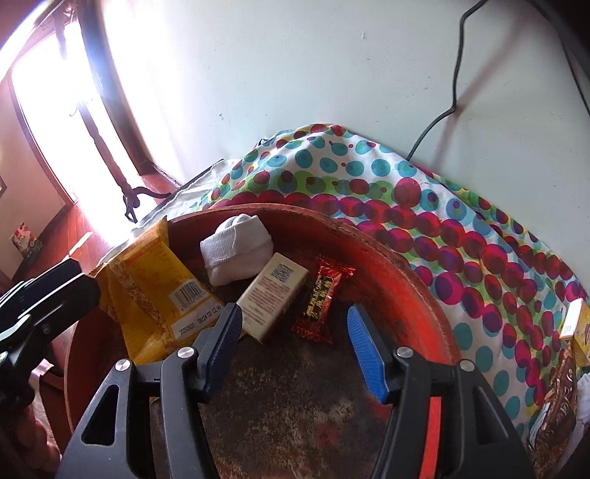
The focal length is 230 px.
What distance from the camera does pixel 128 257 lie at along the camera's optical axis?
14.3 cm

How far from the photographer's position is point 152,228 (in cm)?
16.8

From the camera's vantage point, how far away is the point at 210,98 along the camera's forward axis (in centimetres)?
45.2

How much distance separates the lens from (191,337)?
0.481ft

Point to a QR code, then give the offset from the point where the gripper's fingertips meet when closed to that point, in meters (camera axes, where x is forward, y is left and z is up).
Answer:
(282, 272), offset (0.035, 0.010, 0.020)

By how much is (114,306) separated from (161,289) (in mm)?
59

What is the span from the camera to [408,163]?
231 millimetres

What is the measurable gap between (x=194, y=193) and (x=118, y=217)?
128.0 cm

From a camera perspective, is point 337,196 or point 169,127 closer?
point 337,196

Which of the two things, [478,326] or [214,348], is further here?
[478,326]

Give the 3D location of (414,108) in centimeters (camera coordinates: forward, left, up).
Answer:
(20.6, -14.5, 17.2)

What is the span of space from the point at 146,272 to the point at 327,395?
0.162 metres

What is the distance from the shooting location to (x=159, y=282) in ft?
0.491

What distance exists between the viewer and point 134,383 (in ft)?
0.176

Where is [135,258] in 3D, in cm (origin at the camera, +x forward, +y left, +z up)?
(14.5, 12.4, -0.6)

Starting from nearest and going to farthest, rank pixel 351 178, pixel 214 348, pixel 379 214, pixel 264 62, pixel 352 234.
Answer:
pixel 214 348 < pixel 352 234 < pixel 379 214 < pixel 351 178 < pixel 264 62

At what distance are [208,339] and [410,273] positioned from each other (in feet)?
0.442

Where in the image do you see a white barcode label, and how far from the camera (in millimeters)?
(189, 295), 153 millimeters

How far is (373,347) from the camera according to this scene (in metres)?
0.077
